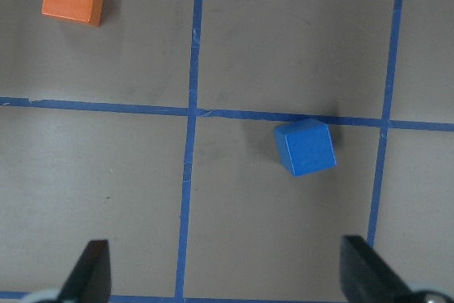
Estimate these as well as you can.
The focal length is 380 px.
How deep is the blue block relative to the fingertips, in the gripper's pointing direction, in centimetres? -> 25.1 centimeters
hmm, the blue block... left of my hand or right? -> right
